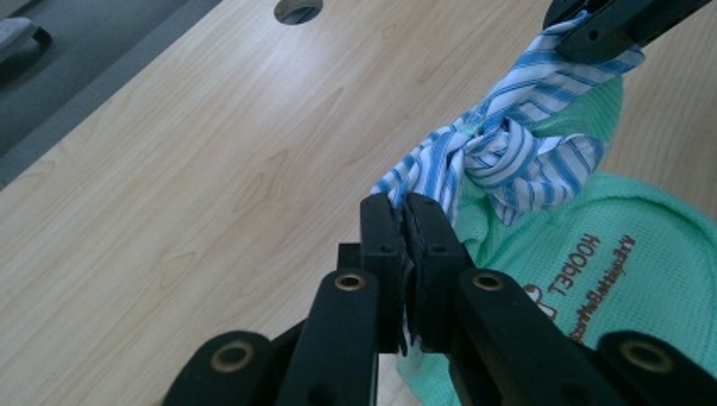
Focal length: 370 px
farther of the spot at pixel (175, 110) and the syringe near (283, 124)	not in view
the spot at pixel (224, 301) camera range	23.4 centimeters
the spot at pixel (268, 327) distance from lens	22.3 centimeters
